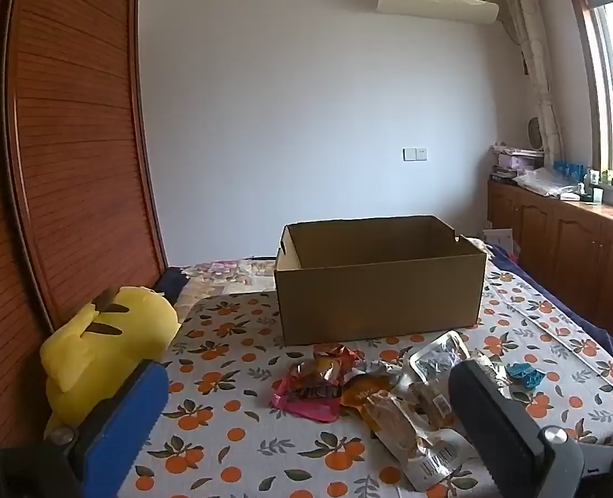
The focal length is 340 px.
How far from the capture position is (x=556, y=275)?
1.52m

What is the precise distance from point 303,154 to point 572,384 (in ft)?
6.75

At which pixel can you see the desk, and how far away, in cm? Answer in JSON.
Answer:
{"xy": [225, 457], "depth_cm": 29.1}

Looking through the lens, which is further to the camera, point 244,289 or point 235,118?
point 235,118

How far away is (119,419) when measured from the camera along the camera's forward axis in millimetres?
77

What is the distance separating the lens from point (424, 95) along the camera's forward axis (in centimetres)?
204.9

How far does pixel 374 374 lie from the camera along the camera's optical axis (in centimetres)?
37.1

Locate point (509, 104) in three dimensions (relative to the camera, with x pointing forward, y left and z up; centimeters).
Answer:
(203.9, -152.7, 112.2)

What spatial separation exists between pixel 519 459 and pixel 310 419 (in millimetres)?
318

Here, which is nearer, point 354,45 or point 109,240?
point 109,240

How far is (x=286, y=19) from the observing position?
1.86 meters

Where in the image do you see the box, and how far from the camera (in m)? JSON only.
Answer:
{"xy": [378, 282], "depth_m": 0.445}

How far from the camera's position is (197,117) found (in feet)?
6.77

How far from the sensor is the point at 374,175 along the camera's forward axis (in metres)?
2.22

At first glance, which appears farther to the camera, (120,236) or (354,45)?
(354,45)

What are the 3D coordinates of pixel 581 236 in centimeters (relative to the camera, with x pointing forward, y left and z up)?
(128.8, -139.5, 8.4)

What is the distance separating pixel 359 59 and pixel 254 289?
167.7 cm

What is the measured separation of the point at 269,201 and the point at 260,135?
45.1 centimetres

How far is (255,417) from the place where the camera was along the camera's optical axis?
34.8 cm
